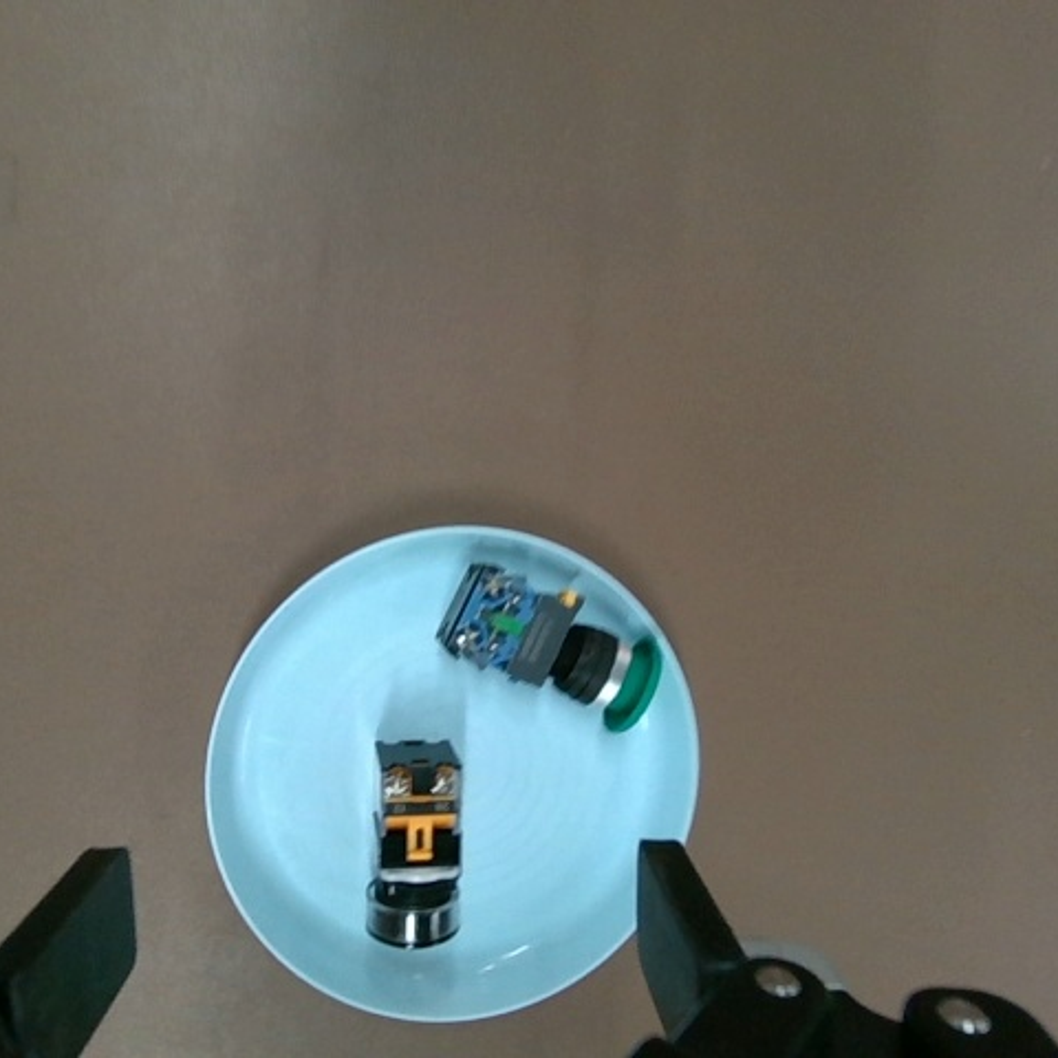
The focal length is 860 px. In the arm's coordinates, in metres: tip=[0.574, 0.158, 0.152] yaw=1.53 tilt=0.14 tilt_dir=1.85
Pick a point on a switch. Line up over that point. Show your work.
Switch: pixel (415, 843)
Where the gripper would land: (360, 685)
Gap right in the picture ~ 0.016 m
Gap up in the picture ~ -0.045 m
Picture right, in the arm's axes = (cos(yaw), sin(yaw)) = (cos(1.53), sin(1.53)) = (0.041, 0.999)
Picture up, in the arm's axes = (-sin(yaw), cos(yaw)) = (-0.999, 0.041)
Move = gap right * picture right + gap up * picture up = 0.016 * (0.041, 0.999) + (-0.045) * (-0.999, 0.041) = (0.046, 0.014) m
New position = tip + move = (0.574, 0.158) + (0.046, 0.014) = (0.620, 0.172) m
Distance to move = sqrt(0.046**2 + 0.014**2) = 0.048 m
Lined up to begin with (within 0.02 m)? 0.048 >= 0.02, so no
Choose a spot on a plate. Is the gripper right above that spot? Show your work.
Plate: pixel (283, 772)
Where the gripper would land: (360, 685)
Gap right in the picture ~ -0.031 m
Gap up in the picture ~ -0.031 m
Picture right, in the arm's axes = (cos(yaw), sin(yaw)) = (cos(1.53), sin(1.53)) = (0.041, 0.999)
Picture up, in the arm's axes = (-sin(yaw), cos(yaw)) = (-0.999, 0.041)
Move = gap right * picture right + gap up * picture up = -0.031 * (0.041, 0.999) + (-0.031) * (-0.999, 0.041) = (0.030, -0.032) m
New position = tip + move = (0.574, 0.158) + (0.030, -0.032) = (0.604, 0.126) m
Distance to move = sqrt(0.030**2 + (-0.032)**2) = 0.044 m
Lined up (within 0.02 m)? 0.044 >= 0.02, so no
